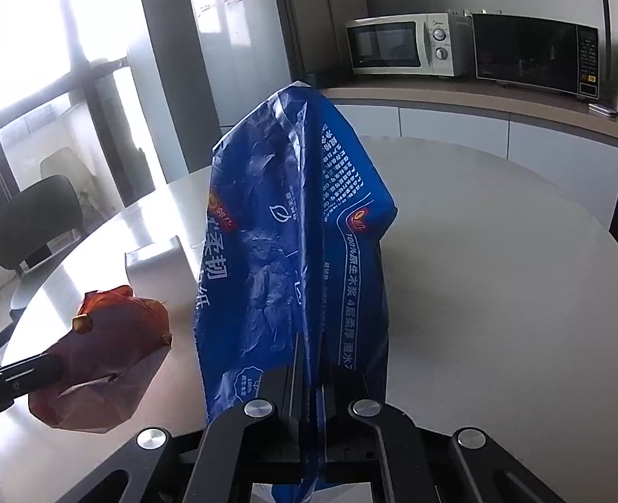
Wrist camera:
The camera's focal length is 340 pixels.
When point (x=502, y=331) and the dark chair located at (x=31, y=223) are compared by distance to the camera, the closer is point (x=502, y=331).
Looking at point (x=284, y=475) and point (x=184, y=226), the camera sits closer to point (x=284, y=475).
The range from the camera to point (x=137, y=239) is 46.2 cm.
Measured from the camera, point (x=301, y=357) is 10.5 cm away.
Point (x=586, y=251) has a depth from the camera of 26.8 cm.
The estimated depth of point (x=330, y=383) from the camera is 9.4 cm.
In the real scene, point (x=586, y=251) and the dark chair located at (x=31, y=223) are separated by 171.9 cm, point to point.
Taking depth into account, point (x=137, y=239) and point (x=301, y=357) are 44.1 cm apart.
